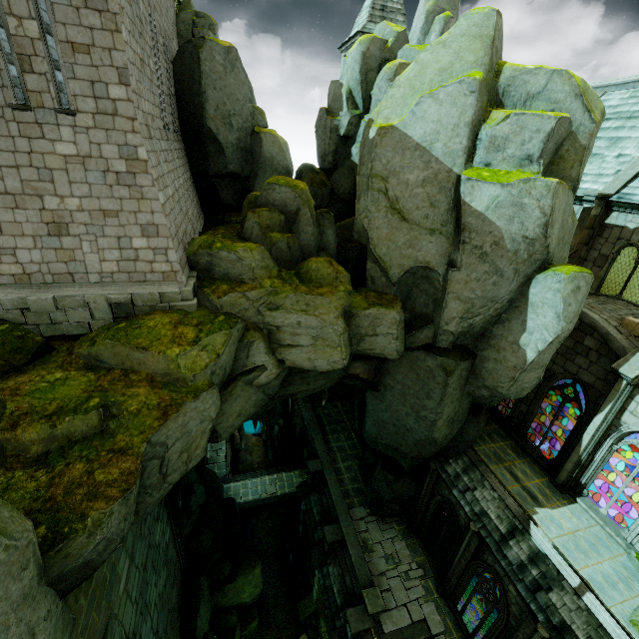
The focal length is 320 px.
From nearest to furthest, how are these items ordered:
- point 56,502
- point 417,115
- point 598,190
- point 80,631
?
point 56,502, point 80,631, point 417,115, point 598,190

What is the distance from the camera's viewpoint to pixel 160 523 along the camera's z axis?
1298 centimetres

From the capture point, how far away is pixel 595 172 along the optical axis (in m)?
16.3

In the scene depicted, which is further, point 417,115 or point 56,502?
point 417,115

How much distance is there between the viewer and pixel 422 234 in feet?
38.1

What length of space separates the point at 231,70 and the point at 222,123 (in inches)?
98.2

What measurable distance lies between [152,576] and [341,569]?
12408 millimetres

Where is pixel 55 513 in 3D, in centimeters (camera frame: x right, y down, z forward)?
(-438, 322, 530)

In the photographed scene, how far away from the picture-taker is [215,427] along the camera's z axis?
32.3 ft

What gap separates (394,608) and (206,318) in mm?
17230

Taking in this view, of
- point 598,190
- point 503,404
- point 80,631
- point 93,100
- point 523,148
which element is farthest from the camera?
point 503,404

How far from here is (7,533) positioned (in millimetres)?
4043

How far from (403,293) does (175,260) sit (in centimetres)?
848

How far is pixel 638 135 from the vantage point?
1574 centimetres

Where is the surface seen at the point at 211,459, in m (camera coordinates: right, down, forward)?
(-10.40, 13.47, 30.67)

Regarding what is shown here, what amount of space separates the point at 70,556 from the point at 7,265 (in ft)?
26.9

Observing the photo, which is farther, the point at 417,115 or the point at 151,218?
the point at 417,115

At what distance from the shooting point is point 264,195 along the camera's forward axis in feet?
45.9

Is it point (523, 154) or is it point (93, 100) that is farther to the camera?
point (523, 154)

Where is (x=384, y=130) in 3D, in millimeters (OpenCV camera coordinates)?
(2373, -6866, 11594)

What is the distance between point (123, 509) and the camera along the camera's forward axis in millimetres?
5816

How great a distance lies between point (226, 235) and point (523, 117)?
11783 millimetres

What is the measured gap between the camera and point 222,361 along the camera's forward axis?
9484 mm
